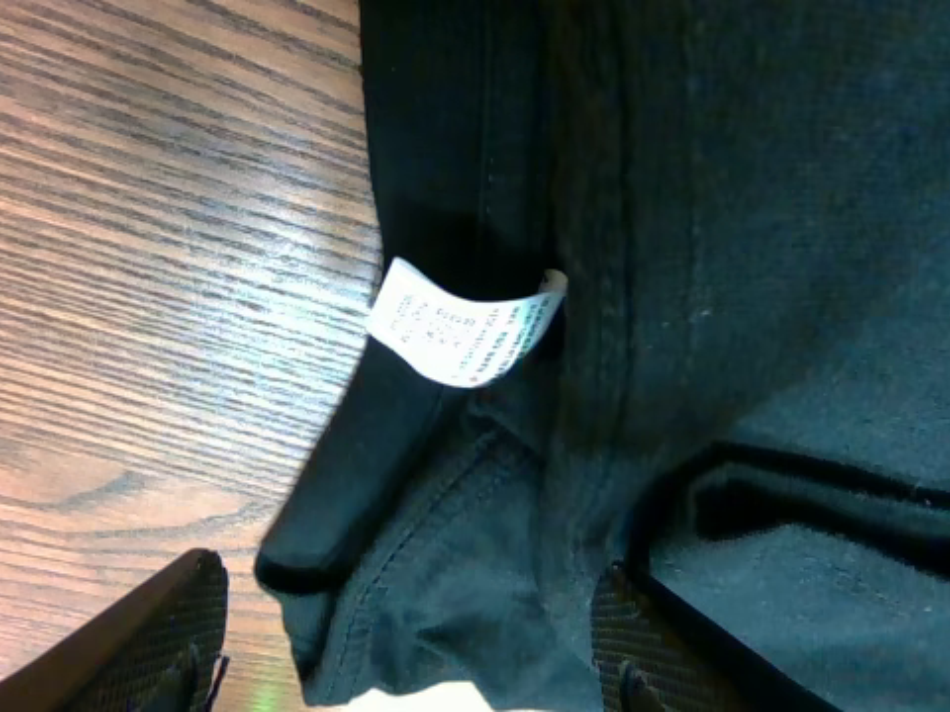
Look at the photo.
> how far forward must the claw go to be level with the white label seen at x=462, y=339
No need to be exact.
3cm
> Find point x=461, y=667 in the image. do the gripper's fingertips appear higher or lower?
higher
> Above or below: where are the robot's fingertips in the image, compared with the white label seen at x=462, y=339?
below
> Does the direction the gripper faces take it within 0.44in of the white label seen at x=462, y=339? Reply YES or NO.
NO
